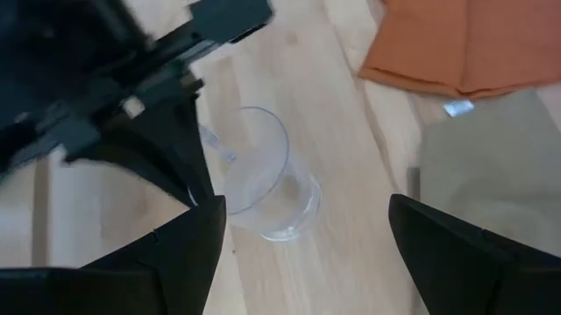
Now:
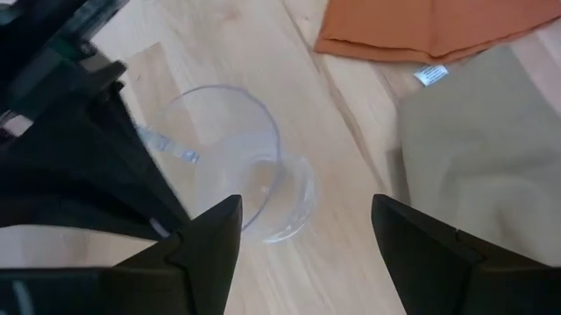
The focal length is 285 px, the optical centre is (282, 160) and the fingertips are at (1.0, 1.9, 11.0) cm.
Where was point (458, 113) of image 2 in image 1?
[477, 144]
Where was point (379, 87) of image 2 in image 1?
[409, 112]
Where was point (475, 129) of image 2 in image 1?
[492, 161]
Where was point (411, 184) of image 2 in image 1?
[424, 198]
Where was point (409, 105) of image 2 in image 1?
[434, 131]
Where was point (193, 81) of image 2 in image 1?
[252, 92]
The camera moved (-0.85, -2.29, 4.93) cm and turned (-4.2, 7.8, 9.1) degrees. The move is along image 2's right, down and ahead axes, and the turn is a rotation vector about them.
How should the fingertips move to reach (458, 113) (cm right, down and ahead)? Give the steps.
In image 1: (477, 144)
Lens distortion: small
Corrected for the turn = (477, 144) rotated by (4.2, -7.8, -9.1) degrees = (420, 99)
Disparity in x = 420 - 458 = -38 px
Pixels from centre = 420 - 282 = 138 px
Depth = (focal length * move right - pixels from centre * move ahead) / disparity = (285 * (-0.85) - 138 * 4.93) / (-38) = (-242.25 - 680.34) / (-38) = -922.59 / (-38) = 24.3 cm
Right of the camera = (x - centre x) * depth / focal length = (458 - 282) * 24.3 / 285 = 15.0 cm
Down from the camera = (y - centre y) * depth / focal length = (113 - 160) * 24.3 / 285 = -4.0 cm
From the fingertips = (right, down, depth) - fingertips = (15.0, -4.0, 24.3) - (1.0, 1.9, 11.0) = (14.0, -5.9, 13.3) cm
Between the fingers? no
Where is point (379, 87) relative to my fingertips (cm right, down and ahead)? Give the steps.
In image 1: (409, 112)
Lens distortion: small
Corrected for the turn = (409, 112) rotated by (4.2, -7.8, -9.1) degrees = (356, 77)
Disparity in x = 356 - 379 = -23 px
Pixels from centre = 356 - 282 = 74 px
Depth = (focal length * move right - pixels from centre * move ahead) / disparity = (285 * (-0.85) - 74 * 4.93) / (-23) = (-242.25 - 364.82) / (-23) = -607.07 / (-23) = 26.4 cm
Right of the camera = (x - centre x) * depth / focal length = (379 - 282) * 26.4 / 285 = 9.0 cm
Down from the camera = (y - centre y) * depth / focal length = (87 - 160) * 26.4 / 285 = -6.8 cm
From the fingertips = (right, down, depth) - fingertips = (9.0, -6.8, 26.4) - (1.0, 1.9, 11.0) = (8.0, -8.7, 15.4) cm
Between the fingers? no
